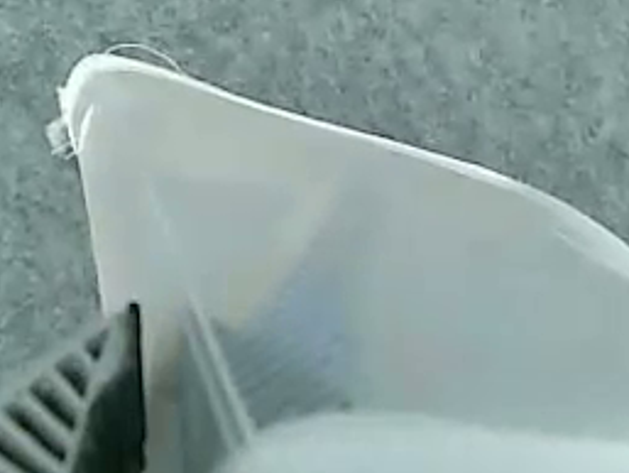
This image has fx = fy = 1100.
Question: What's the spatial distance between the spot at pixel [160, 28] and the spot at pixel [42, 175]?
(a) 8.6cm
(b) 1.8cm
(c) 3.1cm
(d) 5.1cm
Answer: (d)

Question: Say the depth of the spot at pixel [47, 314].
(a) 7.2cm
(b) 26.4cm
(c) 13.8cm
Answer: (b)

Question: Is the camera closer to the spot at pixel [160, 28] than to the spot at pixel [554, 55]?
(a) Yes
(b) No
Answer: (a)

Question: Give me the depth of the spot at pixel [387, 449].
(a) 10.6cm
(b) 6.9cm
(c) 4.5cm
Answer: (a)

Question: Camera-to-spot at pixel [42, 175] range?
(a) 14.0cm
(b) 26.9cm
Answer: (b)

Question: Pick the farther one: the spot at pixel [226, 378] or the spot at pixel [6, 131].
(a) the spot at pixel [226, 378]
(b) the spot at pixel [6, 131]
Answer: (b)

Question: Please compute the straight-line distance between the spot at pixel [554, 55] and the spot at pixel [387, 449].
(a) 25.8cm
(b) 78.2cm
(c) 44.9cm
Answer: (a)

